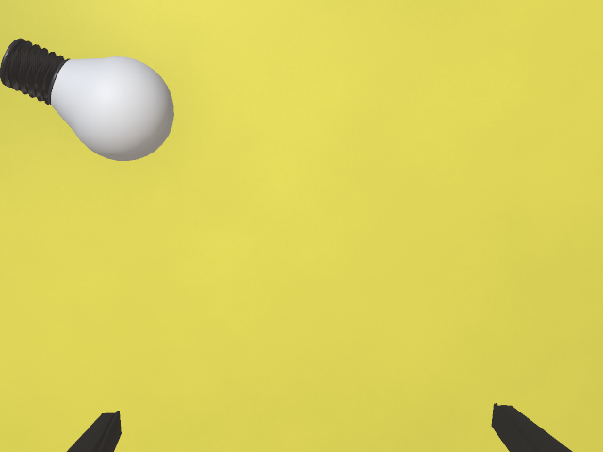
proximity winner the point at (321, 4) vs the bulb near (96, 98) = bulb near (96, 98)
the point at (276, 202) range from camera (cm) = 17.1
the point at (328, 113) depth estimate (cm) = 16.5
the point at (267, 265) camera depth (cm) = 17.6
depth reading for the point at (24, 342) (cm) = 17.4
